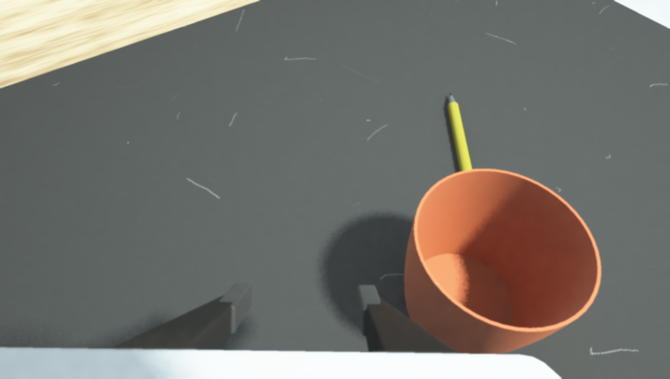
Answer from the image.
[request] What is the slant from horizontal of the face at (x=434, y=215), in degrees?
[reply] 85
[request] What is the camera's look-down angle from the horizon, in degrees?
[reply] 54
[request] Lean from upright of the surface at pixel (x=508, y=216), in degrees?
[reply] 5
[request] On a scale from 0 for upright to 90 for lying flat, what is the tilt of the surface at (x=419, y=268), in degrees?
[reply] 0
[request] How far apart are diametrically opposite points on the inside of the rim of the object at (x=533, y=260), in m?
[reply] 0.09
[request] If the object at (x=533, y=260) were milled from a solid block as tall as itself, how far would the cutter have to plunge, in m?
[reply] 0.08
